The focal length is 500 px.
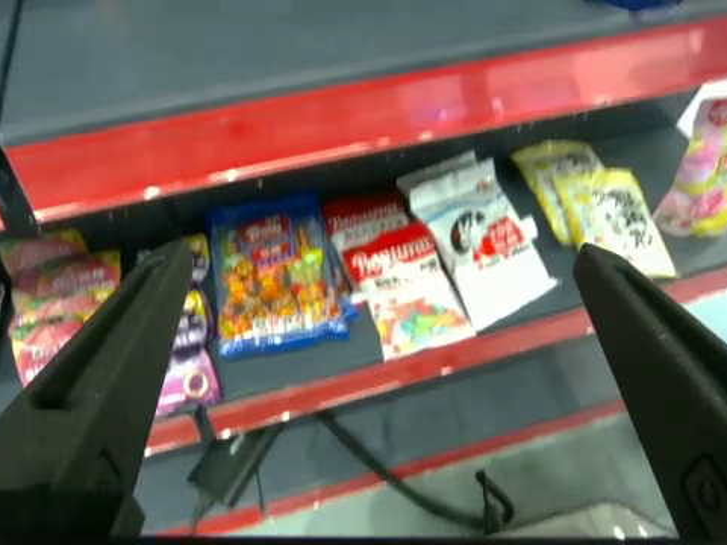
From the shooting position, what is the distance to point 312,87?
275 millimetres

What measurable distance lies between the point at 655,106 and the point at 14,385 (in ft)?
3.460

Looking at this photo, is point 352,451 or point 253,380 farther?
point 352,451

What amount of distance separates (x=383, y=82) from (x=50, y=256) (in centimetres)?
62.1

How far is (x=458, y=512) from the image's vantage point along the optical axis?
963 millimetres

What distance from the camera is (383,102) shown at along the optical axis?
0.287 meters

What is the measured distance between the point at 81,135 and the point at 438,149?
1.954 feet

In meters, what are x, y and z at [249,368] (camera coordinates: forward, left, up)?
(0.607, 0.143, -0.121)

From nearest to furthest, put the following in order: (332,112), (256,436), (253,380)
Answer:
(332,112)
(253,380)
(256,436)

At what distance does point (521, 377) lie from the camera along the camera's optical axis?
39.82 inches

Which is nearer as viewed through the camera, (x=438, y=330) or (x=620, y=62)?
(x=620, y=62)

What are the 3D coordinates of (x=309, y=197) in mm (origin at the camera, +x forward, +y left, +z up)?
(742, 81, 111)

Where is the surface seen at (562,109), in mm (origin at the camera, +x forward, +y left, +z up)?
(320, -127, 104)

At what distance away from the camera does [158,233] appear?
2.367 feet

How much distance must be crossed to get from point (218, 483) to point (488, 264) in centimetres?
61.0

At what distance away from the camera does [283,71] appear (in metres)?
0.278

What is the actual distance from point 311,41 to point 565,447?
101.0 centimetres

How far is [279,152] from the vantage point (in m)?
0.287

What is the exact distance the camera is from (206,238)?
689 mm

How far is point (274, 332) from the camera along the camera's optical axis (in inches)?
23.86

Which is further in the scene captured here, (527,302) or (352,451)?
(352,451)

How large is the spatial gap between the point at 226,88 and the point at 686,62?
293 mm

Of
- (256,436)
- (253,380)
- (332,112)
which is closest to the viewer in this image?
(332,112)
